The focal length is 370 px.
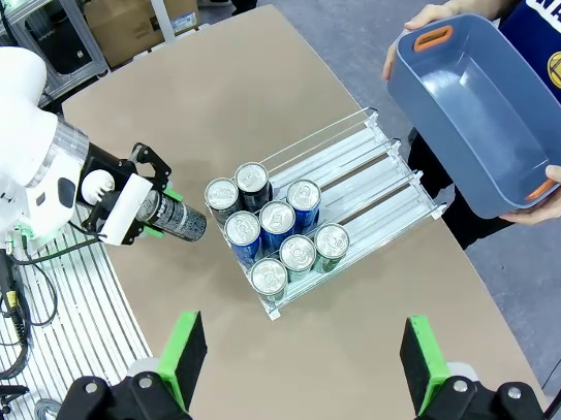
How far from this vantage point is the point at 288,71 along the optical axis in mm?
796

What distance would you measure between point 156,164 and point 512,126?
1.765ft

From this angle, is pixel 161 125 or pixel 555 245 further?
pixel 555 245

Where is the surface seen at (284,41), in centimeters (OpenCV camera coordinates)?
(0.7, -40.3, 82.7)

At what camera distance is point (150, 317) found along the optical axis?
24.60 inches

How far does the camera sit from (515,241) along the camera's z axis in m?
1.607

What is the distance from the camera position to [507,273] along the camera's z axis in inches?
61.46

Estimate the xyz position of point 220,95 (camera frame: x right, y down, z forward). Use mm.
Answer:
(-132, -250, 778)

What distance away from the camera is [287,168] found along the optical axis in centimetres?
71.3

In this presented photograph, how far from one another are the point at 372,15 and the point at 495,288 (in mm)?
1703

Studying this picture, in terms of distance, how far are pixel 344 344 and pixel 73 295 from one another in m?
0.622

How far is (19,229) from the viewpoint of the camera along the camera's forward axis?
0.751 m

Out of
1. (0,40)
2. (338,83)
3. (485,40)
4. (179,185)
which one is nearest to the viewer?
(485,40)

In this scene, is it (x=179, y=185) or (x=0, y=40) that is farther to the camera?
(x=0, y=40)

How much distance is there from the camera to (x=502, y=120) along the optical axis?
50.7 cm

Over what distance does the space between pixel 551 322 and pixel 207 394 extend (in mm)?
1769

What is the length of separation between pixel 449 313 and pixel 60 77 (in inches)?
79.24

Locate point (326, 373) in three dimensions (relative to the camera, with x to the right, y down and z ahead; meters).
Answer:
(0.078, 0.279, 0.589)

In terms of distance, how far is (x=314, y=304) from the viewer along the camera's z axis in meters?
0.629

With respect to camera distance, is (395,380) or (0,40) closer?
(395,380)

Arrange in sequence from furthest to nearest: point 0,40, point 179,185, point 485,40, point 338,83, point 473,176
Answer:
point 0,40 > point 338,83 > point 179,185 > point 485,40 > point 473,176

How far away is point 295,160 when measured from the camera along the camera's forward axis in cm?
72.0

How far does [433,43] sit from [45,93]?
190.5 cm
